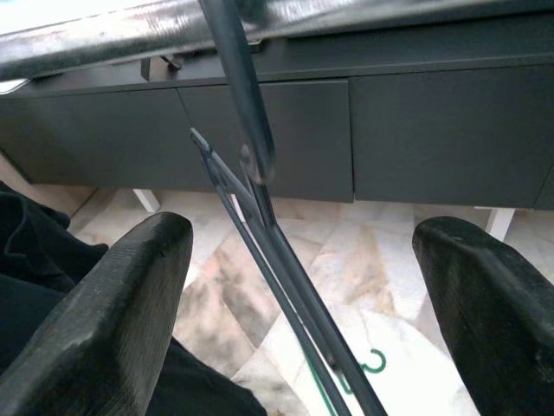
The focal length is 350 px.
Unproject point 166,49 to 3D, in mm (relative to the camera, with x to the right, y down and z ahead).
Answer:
(-27, -37, 82)

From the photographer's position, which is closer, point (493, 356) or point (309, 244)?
point (493, 356)

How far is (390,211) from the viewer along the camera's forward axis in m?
1.063

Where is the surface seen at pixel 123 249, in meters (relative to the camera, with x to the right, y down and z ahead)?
(-0.033, 0.009, 0.074)

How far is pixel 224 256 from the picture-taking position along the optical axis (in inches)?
41.89

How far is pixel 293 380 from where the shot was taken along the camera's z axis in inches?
31.05

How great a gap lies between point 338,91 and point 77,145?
0.736 meters

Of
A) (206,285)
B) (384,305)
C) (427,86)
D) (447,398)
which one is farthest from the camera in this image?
(206,285)

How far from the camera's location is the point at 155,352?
0.071 m

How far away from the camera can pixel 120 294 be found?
2.41 inches

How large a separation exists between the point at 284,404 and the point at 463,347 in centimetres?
79.0

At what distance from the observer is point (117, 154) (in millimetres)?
943

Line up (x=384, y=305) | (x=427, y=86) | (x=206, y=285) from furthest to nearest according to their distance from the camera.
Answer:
(x=206, y=285) → (x=384, y=305) → (x=427, y=86)

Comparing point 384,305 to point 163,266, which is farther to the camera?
point 384,305

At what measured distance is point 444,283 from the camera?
0.274 ft

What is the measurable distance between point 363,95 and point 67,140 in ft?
2.623

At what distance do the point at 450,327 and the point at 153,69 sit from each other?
2.858ft

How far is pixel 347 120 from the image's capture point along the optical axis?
67.8 cm

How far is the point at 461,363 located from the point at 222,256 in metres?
1.018

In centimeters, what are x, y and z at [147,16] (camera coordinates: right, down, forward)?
(-3.0, -4.3, 7.8)

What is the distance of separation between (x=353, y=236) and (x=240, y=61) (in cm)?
98.6

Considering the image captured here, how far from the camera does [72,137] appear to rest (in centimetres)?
94.0

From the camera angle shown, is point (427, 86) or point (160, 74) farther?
point (160, 74)
